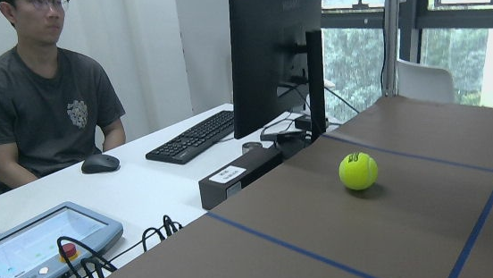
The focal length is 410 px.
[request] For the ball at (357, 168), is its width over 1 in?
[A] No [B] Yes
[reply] [B] Yes
